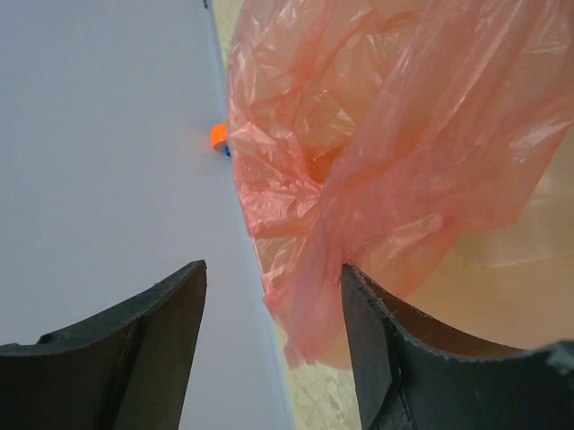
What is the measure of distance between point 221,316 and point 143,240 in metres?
0.178

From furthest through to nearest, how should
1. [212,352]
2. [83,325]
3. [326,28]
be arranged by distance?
[212,352], [326,28], [83,325]

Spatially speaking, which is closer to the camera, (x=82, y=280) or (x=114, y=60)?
(x=82, y=280)

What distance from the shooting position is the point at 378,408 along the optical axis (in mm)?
89

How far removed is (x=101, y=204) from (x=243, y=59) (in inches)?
14.83

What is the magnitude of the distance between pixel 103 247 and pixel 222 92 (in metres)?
0.382

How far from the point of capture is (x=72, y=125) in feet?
1.637

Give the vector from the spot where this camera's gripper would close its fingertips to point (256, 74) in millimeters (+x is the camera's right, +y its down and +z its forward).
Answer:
(-15, -115, 71)

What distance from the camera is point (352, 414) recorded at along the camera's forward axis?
19.46 inches

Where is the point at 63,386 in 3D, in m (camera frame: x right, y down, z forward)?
(-0.036, 0.026, 0.054)

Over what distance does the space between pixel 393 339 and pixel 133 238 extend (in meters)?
0.507

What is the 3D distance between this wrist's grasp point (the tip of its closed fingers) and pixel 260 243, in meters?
0.079

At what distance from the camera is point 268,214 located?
0.222 metres

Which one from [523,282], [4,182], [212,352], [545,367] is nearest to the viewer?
[545,367]

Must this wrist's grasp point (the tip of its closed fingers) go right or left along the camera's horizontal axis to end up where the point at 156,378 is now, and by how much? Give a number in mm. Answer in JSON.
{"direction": "left", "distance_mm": 28}

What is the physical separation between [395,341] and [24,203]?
508mm

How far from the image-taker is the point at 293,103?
22.3 cm

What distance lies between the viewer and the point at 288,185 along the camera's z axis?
0.220 meters

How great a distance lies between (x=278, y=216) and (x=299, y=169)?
0.105 feet

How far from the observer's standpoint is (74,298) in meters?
0.443

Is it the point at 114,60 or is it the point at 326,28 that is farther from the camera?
the point at 114,60

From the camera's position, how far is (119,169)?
0.529 meters

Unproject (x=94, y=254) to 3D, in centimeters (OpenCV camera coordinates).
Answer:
(-27.0, 5.1, 47.3)

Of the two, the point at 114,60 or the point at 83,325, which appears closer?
the point at 83,325

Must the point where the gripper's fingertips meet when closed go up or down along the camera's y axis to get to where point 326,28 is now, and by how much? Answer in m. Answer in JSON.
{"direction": "up", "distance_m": 0.139}

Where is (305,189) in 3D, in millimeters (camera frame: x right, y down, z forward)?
(8, -18, 217)

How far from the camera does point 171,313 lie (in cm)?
10.4
